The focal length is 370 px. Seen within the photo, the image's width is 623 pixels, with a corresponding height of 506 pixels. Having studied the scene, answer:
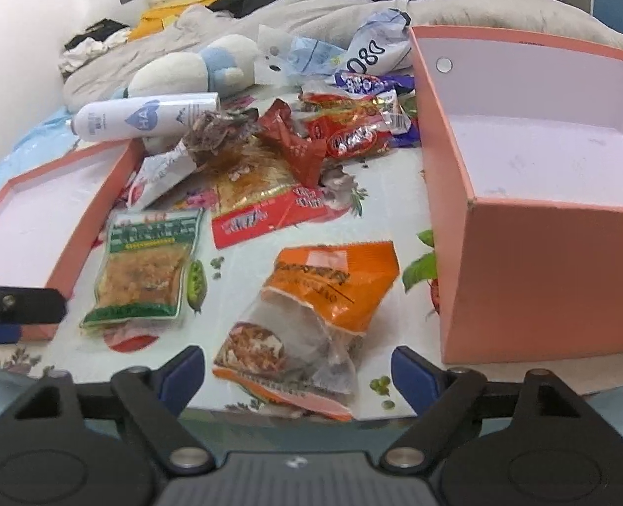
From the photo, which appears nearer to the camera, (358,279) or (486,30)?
(358,279)

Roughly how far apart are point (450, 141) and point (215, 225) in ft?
0.78

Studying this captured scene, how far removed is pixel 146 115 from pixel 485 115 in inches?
16.97

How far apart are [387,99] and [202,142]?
0.21m

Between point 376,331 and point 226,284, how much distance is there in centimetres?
12.1

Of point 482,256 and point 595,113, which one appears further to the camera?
point 595,113

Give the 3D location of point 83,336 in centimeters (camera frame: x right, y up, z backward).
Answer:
(-19.1, -6.9, -26.0)

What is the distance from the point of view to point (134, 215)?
1.228 ft

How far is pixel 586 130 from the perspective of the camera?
35.2 cm

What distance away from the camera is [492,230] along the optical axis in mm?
125

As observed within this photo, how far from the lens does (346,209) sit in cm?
31.7

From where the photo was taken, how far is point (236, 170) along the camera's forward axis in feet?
1.26

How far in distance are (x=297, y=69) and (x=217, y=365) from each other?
0.48m

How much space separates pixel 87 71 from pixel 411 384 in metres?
1.24

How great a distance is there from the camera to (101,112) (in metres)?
0.41

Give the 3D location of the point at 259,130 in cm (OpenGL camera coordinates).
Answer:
(-5.2, 12.5, -35.9)

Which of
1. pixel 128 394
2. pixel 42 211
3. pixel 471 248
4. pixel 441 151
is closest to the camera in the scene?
pixel 128 394

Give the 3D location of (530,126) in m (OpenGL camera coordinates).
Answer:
(0.267, 0.156, -0.372)

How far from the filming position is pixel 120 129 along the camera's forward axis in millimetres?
426

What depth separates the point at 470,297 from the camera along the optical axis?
6.00 inches

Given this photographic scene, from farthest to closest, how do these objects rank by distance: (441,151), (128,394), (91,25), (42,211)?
(91,25) > (42,211) > (441,151) > (128,394)

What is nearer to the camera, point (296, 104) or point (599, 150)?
point (599, 150)

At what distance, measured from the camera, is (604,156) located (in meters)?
0.31
